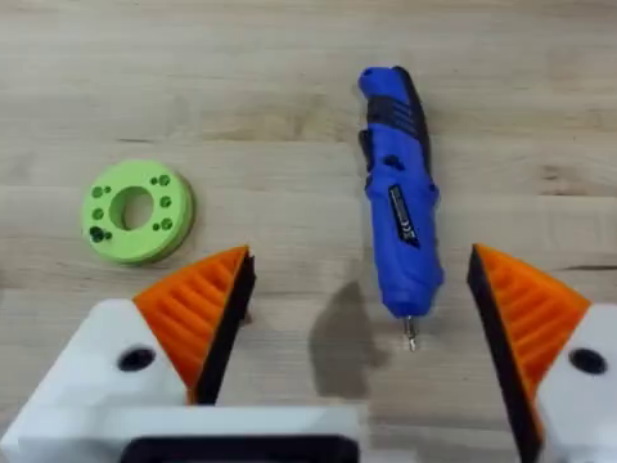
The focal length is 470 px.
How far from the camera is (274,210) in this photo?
0.41m

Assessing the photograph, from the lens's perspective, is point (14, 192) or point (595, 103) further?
point (14, 192)

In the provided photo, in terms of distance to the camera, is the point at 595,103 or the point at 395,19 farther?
the point at 395,19

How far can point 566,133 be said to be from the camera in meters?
0.38

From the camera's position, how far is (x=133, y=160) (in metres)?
0.42

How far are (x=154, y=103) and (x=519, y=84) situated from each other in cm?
33.1

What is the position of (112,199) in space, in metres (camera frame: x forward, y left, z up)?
(0.409, 0.162, 0.026)

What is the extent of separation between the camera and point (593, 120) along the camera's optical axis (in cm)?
37.6

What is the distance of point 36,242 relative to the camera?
435 mm

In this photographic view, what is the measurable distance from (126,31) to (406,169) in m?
0.32

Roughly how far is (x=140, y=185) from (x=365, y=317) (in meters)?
0.22

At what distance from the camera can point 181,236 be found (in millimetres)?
405

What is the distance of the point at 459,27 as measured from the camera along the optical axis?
41.7cm

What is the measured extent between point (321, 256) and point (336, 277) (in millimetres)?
21

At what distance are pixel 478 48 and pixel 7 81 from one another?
0.45 metres

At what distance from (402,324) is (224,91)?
26.3 cm

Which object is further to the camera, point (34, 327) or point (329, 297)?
point (34, 327)

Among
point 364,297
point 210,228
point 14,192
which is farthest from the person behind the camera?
point 14,192

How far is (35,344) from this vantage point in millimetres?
412

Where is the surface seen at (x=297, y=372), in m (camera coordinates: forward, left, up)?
(0.371, 0.008, -0.110)

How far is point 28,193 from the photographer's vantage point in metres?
0.45

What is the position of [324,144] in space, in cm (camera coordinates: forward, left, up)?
(41.2, -1.5, 7.6)

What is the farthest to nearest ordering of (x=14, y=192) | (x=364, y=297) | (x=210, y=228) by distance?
(x=14, y=192), (x=210, y=228), (x=364, y=297)
